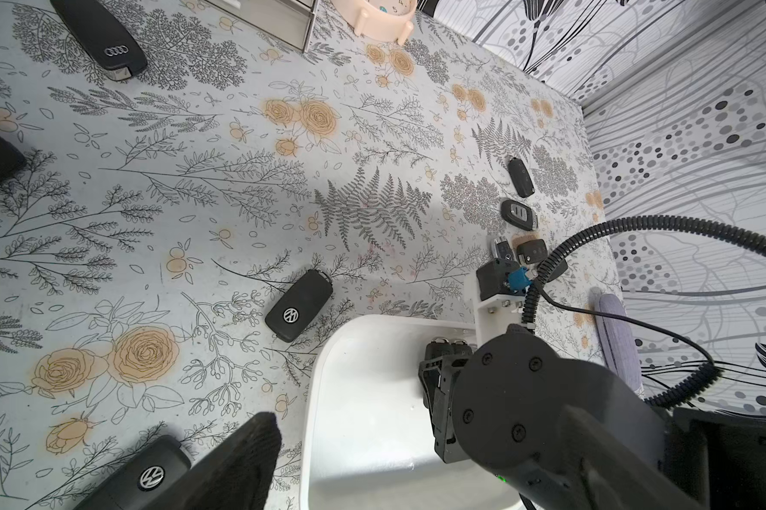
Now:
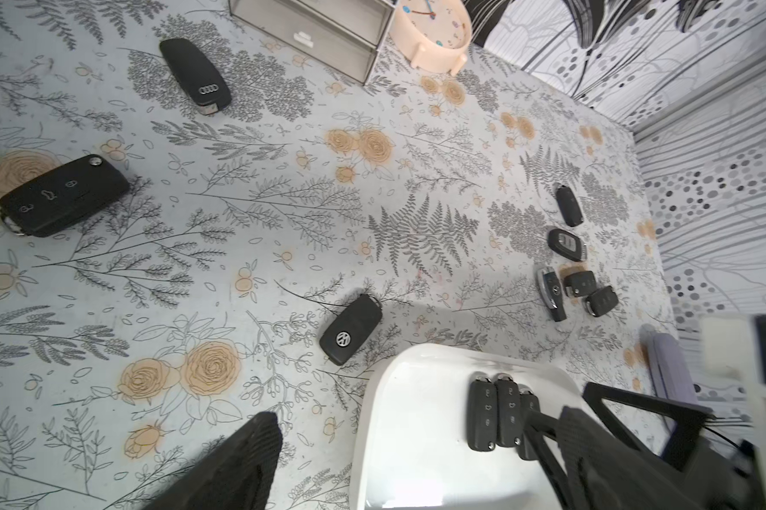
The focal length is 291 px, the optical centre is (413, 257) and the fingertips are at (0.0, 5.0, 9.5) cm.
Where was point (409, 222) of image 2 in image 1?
[358, 196]
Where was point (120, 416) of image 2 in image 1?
[37, 411]
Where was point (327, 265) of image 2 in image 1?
[271, 242]
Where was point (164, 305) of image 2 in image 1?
[82, 290]
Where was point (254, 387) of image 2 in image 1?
[195, 370]
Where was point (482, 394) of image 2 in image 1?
[437, 360]
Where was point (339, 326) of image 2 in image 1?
[286, 303]
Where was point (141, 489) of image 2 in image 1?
[70, 484]
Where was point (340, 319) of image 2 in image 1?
[287, 296]
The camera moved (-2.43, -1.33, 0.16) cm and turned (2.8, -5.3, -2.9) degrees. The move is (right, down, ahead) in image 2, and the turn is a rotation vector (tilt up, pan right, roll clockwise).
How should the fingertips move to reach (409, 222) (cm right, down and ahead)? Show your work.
Match in image 1: (358, 196)
Lens distortion: small
Without the rotation = (358, 196) rotated by (-2.8, 5.3, 2.9) degrees = (389, 209)
Disparity in x = 389 − 409 = -20 px
Pixels from centre = 389 − 413 = -24 px
Depth = (focal length × move right − pixels from centre × move ahead) ÷ disparity = (291 × (-2.43) − (-24) × 0.16) ÷ (-20) = (-707.13 − (-3.84)) ÷ (-20) = -703.29 ÷ (-20) = 35.2 cm
Right of the camera ≈ -0.5 cm
Down from the camera ≈ -3.9 cm
Offset = (right, down, depth) − fingertips = (-0.5, -3.9, 35.2) − (0.0, 5.0, 9.5) = (-0.5, -8.9, 25.7) cm
Would the fingertips close on that exact spot? no
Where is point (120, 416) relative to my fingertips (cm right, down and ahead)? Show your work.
Match in image 1: (37, 411)
Lens distortion: small
Without the rotation = (37, 411) rotated by (-2.8, 5.3, 2.9) degrees = (87, 395)
Disparity in x = 87 − 120 = -33 px
Pixels from centre = 87 − 413 = -326 px
Depth = (focal length × move right − pixels from centre × move ahead) ÷ disparity = (291 × (-2.43) − (-326) × 0.16) ÷ (-33) = (-707.13 − (-52.16)) ÷ (-33) = -654.97 ÷ (-33) = 19.8 cm
Right of the camera ≈ -20.1 cm
Down from the camera ≈ 10.1 cm
Offset = (right, down, depth) − fingertips = (-20.1, 10.1, 19.8) − (0.0, 5.0, 9.5) = (-20.1, 5.1, 10.3) cm
Would the fingertips close on that exact spot? no
